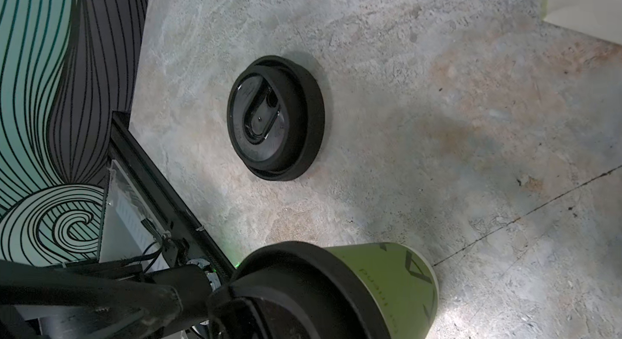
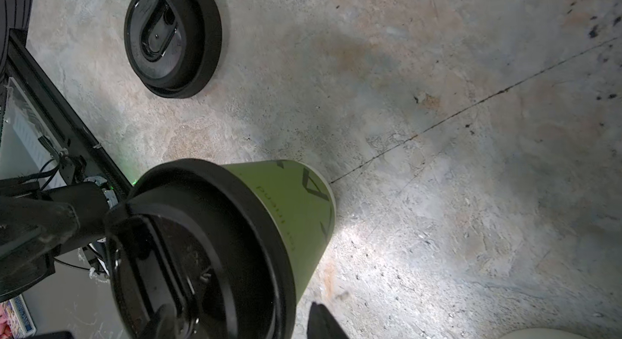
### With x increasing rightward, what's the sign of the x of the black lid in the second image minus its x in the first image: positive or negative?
negative

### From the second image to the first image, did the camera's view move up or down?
up

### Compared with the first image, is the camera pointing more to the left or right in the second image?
right

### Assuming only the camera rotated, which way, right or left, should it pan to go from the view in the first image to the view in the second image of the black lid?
right

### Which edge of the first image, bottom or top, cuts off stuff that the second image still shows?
bottom

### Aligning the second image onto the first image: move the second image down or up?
down

